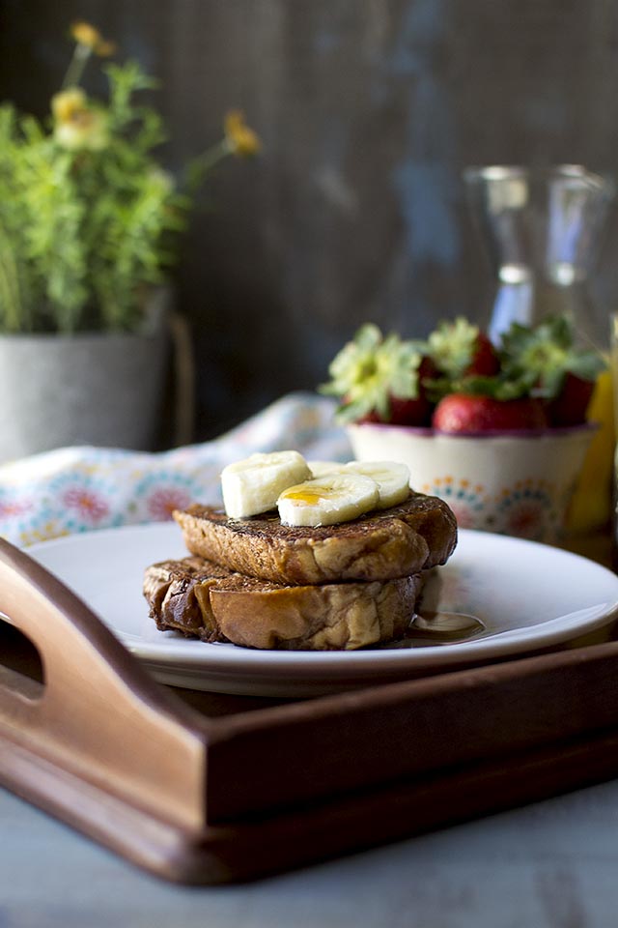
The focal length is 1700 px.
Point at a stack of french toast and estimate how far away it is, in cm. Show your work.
Location: (303, 556)
Edges: (144, 588), (454, 527)
Size in the image = √((454 − 144)² + (588 − 527)²) = 316 px
Real size ≈ 10.7 cm
Distance = focal length × real size ÷ size in the image = 1700 × 10.7 ÷ 316 = 57.6 cm
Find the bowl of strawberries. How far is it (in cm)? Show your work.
Location: (475, 417)
Edges: (330, 368), (585, 453)
Size in the image = √((585 − 330)² + (453 − 368)²) = 269 px
Real size ≈ 12.3 cm
Distance = focal length × real size ÷ size in the image = 1700 × 12.3 ÷ 269 = 77.7 cm
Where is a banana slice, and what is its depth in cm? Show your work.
Location: (327, 500)
Edges: (279, 509), (378, 490)
Size in the image = √((378 − 279)² + (509 − 490)²) = 101 px
Real size ≈ 3.5 cm
Distance = focal length × real size ÷ size in the image = 1700 × 3.5 ÷ 101 = 58.9 cm
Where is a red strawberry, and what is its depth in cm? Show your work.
Location: (487, 414)
Edges: (434, 414), (545, 414)
Size in the image = 545 − 434 = 111 px
Real size ≈ 4.9 cm
Distance = focal length × real size ÷ size in the image = 1700 × 4.9 ÷ 111 = 75.0 cm
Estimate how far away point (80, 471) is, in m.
0.83
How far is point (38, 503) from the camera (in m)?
0.79
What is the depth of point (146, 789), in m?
0.47
